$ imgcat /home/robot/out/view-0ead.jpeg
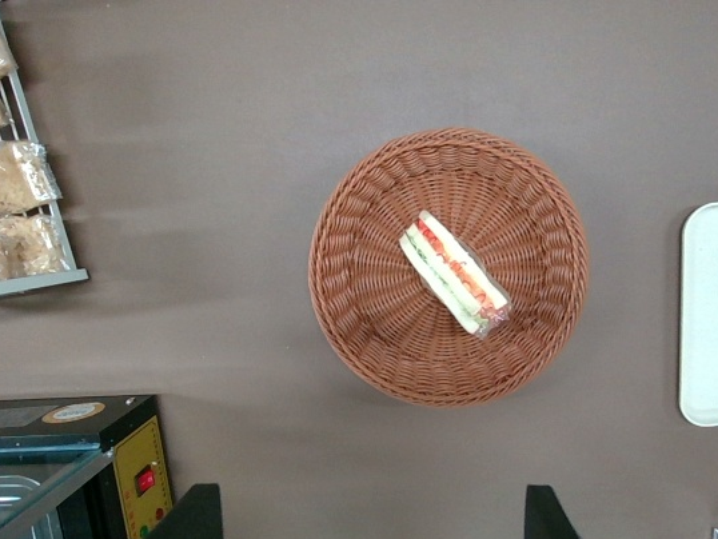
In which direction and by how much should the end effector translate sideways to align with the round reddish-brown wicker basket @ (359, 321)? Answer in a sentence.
I'd say 5.0 centimeters left.
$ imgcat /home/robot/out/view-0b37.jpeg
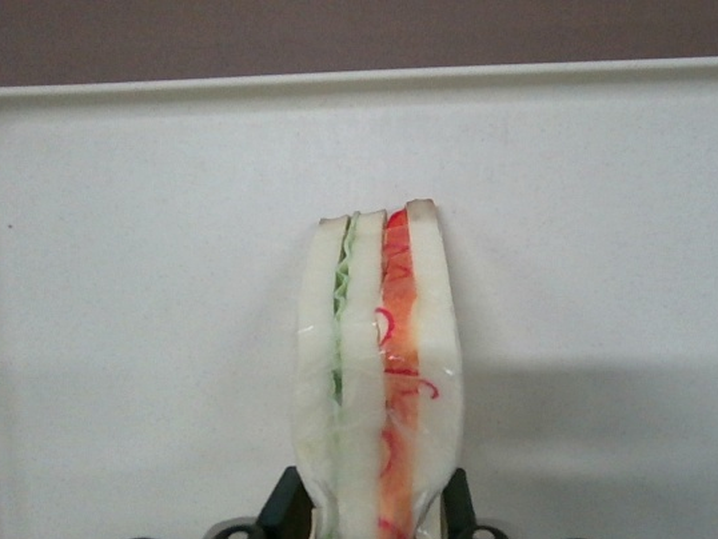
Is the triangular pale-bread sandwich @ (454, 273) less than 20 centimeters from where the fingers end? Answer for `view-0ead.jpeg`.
no
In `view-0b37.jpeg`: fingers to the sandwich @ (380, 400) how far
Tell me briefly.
About 4.0 centimeters straight-line.
